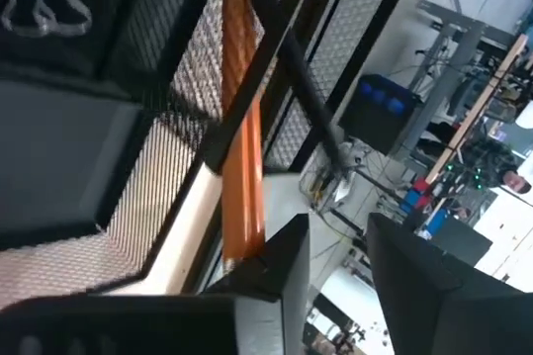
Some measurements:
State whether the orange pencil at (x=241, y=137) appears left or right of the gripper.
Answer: Left.
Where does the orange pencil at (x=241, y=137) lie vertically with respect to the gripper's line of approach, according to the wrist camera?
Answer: 0.034 meters up.
